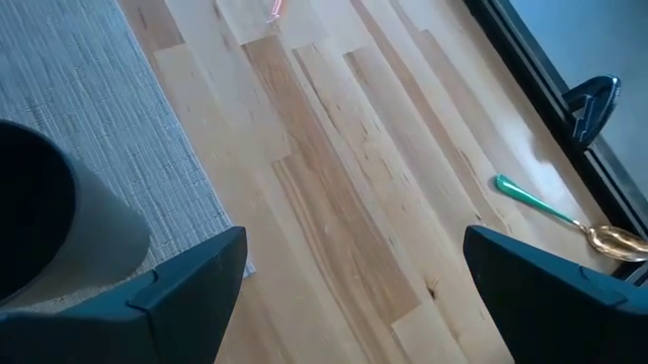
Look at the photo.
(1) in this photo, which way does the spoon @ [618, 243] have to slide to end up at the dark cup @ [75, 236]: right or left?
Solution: left
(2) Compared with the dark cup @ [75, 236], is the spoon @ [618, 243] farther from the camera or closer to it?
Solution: farther
